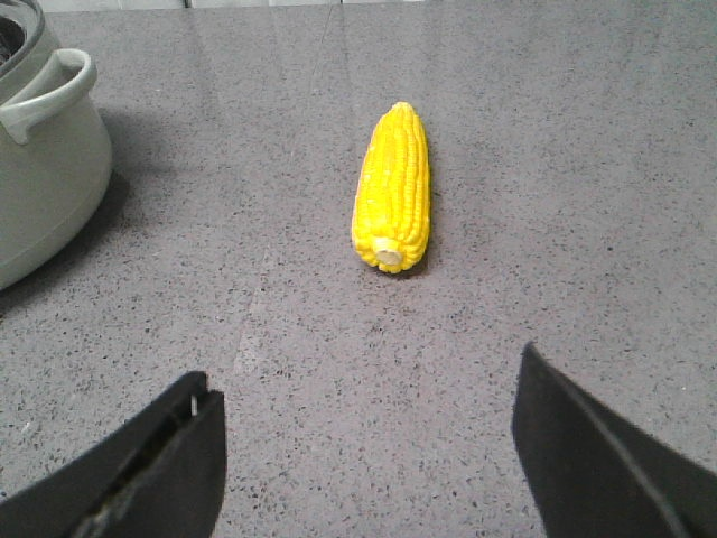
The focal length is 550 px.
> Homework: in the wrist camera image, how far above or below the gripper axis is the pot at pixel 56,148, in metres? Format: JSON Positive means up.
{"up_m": 0.01}
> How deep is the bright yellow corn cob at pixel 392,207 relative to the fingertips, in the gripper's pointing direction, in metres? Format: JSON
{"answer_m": 0.24}
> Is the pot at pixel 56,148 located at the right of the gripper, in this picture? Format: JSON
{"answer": false}
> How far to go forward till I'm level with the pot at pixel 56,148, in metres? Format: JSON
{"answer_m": 0.26}
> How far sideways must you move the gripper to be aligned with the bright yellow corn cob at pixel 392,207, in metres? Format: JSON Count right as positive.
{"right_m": 0.02}
